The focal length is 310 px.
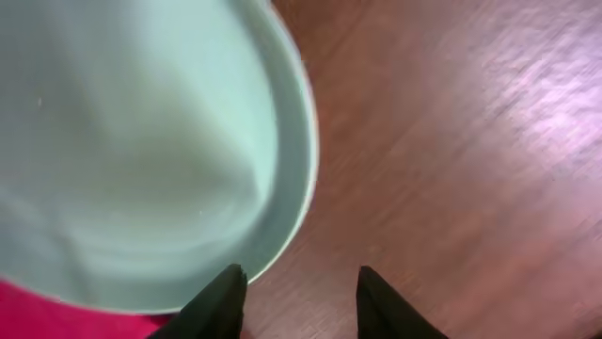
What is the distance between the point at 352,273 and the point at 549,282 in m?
0.112

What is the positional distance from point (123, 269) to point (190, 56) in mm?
128

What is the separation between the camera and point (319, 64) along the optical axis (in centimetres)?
13.3

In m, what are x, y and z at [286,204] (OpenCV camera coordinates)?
(-0.006, 0.018, 0.149)

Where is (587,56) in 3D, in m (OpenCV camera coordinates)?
(0.121, -0.046, 0.127)

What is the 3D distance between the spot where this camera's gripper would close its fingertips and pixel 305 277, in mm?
91

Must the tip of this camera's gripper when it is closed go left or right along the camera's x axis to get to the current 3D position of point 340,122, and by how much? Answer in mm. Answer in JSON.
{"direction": "right", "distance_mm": 20}

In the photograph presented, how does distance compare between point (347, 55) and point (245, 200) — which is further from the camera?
point (245, 200)

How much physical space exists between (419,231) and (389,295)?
0.101m

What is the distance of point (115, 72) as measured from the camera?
0.458 feet

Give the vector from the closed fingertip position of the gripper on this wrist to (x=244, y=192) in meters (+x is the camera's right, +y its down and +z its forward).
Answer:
(-0.028, -0.022, 0.064)

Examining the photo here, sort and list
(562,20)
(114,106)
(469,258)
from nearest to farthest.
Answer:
1. (562,20)
2. (114,106)
3. (469,258)

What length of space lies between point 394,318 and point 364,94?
9.9 centimetres

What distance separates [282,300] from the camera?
7.44 inches

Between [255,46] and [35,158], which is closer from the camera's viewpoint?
[255,46]

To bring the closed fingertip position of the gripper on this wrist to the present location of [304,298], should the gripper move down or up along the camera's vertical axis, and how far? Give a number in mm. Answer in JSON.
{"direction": "down", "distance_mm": 46}

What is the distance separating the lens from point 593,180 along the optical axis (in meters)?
0.147

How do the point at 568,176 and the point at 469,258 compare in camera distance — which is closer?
the point at 568,176

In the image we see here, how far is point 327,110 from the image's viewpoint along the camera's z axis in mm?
141

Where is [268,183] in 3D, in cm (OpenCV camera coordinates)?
(-1.5, 0.7, 15.5)

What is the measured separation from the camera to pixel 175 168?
0.156 m

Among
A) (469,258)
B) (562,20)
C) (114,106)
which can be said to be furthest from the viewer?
(469,258)

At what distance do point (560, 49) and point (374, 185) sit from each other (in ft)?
0.315

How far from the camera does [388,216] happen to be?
161mm

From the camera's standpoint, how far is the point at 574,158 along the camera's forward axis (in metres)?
0.143

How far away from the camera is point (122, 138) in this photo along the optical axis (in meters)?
0.152

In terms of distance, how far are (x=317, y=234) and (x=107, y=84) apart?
12.8 centimetres
